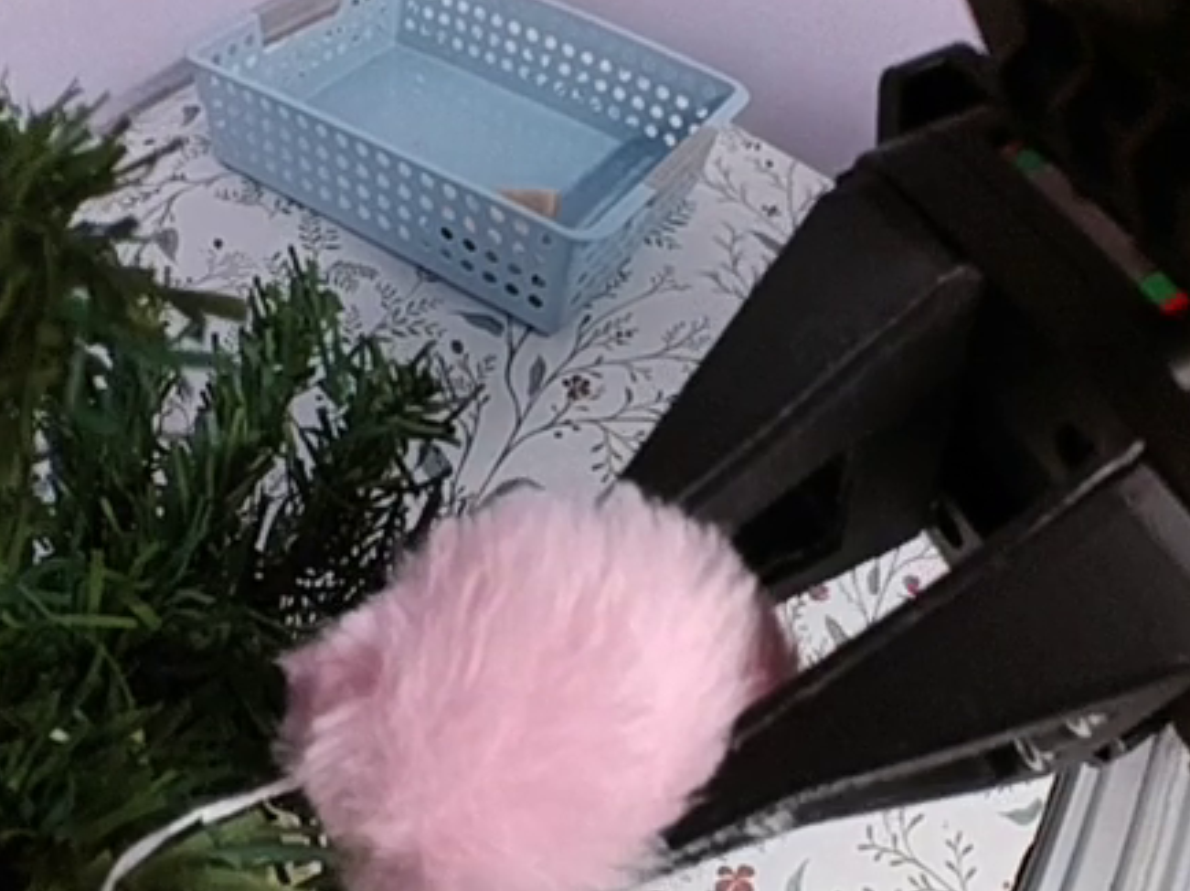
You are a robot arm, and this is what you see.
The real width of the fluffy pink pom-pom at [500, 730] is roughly 5.2cm.
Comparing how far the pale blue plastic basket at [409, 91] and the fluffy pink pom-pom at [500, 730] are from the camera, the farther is the pale blue plastic basket.
